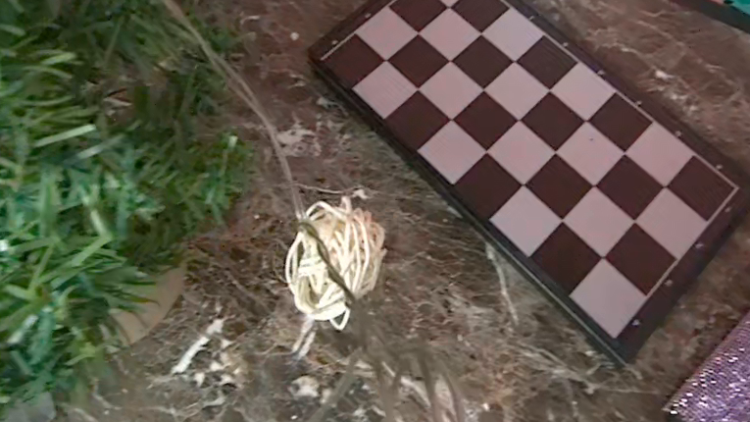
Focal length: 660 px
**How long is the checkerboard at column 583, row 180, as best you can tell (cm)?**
27.8 cm

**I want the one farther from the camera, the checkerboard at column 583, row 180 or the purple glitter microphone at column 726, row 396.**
the checkerboard

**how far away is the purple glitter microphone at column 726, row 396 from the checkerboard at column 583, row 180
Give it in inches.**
5.5 in

